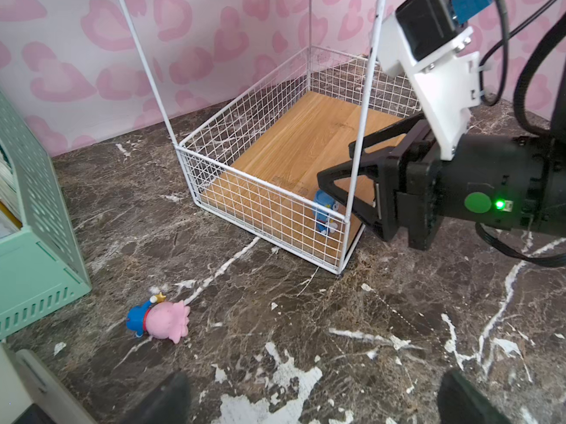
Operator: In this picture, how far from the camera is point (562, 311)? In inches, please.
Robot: Around 10.2in.
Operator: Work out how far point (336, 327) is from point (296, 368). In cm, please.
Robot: Straight line: 5.0cm.
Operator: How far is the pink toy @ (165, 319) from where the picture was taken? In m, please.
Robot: Depth: 0.258m.
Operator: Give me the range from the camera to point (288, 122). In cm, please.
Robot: About 46.3cm from the camera.
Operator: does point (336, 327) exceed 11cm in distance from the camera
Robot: Yes
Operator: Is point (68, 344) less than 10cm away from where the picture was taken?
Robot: No
